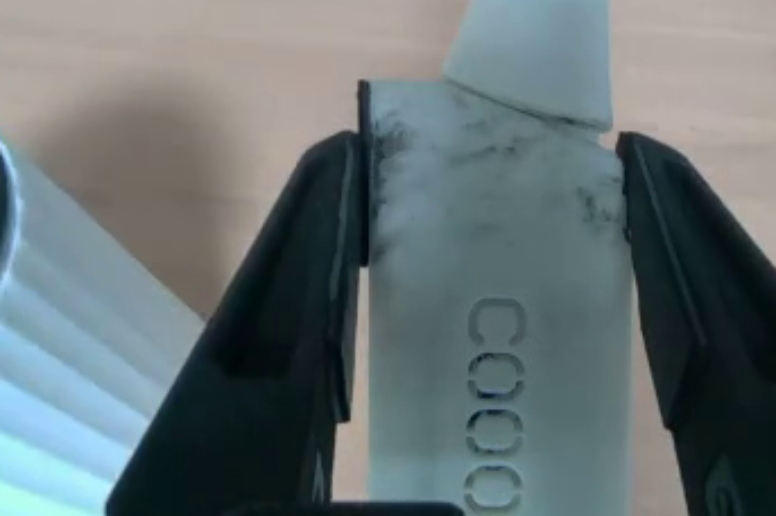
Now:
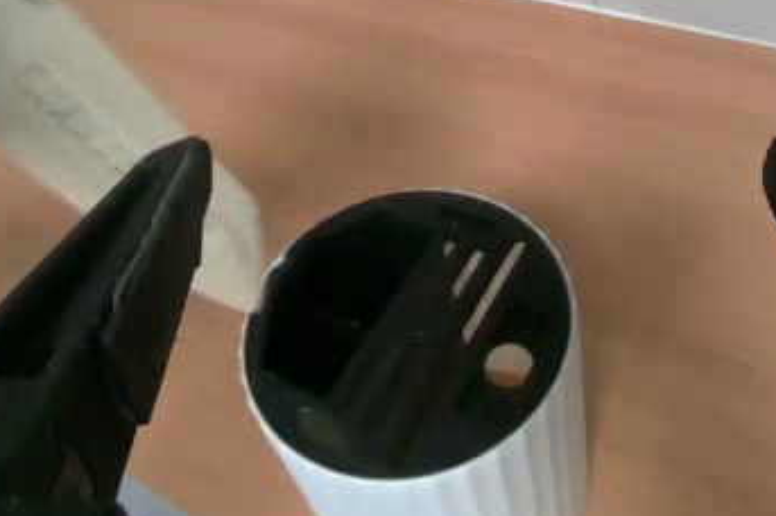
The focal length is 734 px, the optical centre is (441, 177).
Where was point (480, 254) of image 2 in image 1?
out of view
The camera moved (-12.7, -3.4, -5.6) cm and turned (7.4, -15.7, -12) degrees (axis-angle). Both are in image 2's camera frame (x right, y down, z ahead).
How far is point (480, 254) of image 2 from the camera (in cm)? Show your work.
In image 1: out of view, so can't triangulate
Estimated depth: about 34.3 cm
